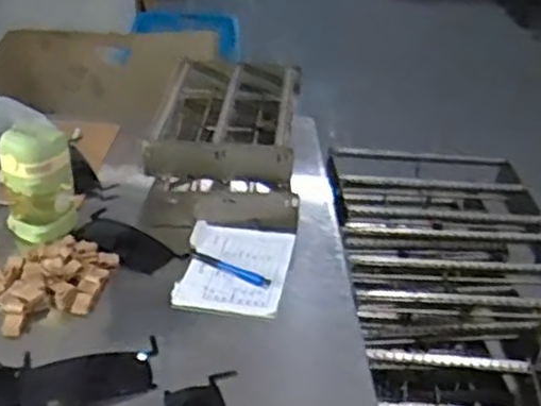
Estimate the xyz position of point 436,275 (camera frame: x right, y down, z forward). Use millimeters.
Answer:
(240, 105, 1104)

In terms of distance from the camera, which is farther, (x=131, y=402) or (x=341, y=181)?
(x=341, y=181)

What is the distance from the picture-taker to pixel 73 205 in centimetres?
107.7

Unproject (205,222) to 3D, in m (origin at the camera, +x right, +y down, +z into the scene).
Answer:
(-0.091, 0.028, 1.053)

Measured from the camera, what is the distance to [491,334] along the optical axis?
3.454ft

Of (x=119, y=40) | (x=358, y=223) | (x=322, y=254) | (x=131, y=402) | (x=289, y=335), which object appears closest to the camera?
(x=131, y=402)

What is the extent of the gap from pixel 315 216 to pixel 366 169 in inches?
7.13

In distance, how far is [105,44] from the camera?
226.7 cm

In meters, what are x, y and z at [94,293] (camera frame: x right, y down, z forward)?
(-0.216, 0.111, 0.916)

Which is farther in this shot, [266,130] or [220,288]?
[266,130]

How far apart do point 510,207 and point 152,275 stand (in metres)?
0.619

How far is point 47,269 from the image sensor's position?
3.070 feet

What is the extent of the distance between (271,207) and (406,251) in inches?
8.86

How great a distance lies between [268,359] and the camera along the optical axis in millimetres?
843

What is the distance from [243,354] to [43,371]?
22.7 cm

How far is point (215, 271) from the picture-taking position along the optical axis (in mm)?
964

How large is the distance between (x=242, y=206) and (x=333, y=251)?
14.1 centimetres

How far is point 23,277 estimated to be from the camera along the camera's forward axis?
3.045 ft

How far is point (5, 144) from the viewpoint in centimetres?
96.3

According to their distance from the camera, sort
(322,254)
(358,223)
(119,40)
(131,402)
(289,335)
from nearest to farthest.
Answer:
1. (131,402)
2. (289,335)
3. (322,254)
4. (358,223)
5. (119,40)

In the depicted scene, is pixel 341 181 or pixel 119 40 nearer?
pixel 341 181

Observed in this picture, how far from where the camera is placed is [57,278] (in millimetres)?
929

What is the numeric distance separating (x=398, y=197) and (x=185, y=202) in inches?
15.52
